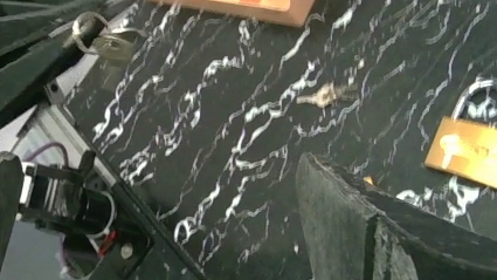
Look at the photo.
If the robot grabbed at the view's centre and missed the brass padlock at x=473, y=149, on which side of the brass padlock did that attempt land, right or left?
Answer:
left
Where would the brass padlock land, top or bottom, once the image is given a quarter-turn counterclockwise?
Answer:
top
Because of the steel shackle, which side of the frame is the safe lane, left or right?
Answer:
left
